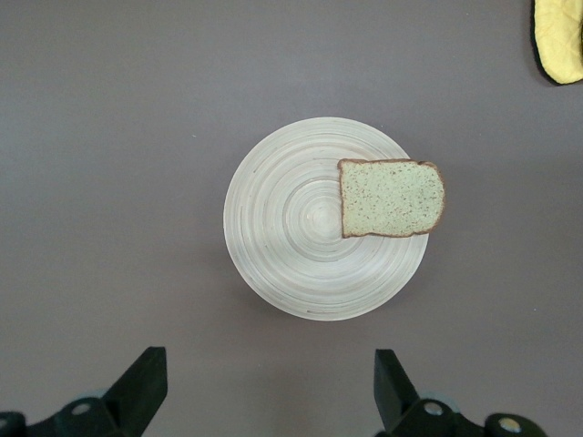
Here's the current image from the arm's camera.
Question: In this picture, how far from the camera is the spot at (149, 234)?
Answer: about 55.2 cm

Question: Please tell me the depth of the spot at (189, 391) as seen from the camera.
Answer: about 59.2 cm

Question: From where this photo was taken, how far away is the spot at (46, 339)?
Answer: about 58.2 cm

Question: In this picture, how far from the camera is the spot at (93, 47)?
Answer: about 51.0 cm

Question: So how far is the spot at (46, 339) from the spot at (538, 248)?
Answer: about 80.3 cm

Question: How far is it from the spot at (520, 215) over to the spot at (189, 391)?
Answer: about 59.9 cm

